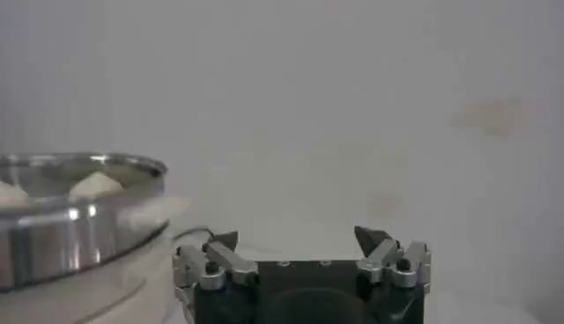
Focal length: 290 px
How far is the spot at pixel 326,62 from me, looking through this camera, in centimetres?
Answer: 52.1
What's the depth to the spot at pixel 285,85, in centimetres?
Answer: 55.2
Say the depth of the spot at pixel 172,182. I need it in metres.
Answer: 0.680
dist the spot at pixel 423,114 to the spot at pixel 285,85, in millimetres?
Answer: 254
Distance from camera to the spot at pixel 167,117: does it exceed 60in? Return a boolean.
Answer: False
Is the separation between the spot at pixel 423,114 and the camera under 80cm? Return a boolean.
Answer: True
